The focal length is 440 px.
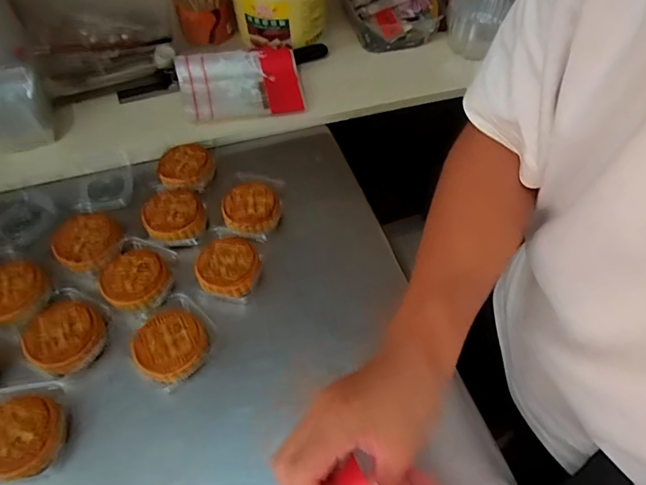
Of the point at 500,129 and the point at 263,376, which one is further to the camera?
the point at 263,376

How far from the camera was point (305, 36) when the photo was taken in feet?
2.370

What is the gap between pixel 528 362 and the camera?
374mm

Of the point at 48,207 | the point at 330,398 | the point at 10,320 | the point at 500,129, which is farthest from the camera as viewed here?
the point at 48,207

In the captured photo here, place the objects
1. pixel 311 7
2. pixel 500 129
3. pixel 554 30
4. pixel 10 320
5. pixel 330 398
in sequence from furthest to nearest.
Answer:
pixel 311 7
pixel 10 320
pixel 500 129
pixel 330 398
pixel 554 30

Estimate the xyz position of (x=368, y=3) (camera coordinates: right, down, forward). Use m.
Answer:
(0.080, -0.417, 0.770)

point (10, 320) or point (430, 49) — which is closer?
point (10, 320)

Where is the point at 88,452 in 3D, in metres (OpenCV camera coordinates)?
(-0.209, 0.188, 0.421)

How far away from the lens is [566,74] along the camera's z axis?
0.778 ft

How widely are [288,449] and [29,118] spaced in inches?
22.27

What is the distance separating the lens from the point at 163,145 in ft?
2.062

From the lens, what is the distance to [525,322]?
0.384m

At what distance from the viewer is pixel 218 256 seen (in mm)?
504

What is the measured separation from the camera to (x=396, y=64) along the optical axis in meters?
0.727

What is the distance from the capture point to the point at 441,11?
0.744m

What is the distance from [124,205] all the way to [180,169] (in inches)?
3.15

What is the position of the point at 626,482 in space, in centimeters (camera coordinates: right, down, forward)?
(22.2, 17.5, 30.5)

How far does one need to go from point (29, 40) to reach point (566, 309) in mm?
739

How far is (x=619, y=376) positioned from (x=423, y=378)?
116 mm

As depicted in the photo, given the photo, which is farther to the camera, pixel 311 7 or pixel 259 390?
pixel 311 7

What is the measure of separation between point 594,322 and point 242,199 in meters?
0.398

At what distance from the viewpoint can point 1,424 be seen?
417mm

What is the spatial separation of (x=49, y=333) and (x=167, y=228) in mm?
153
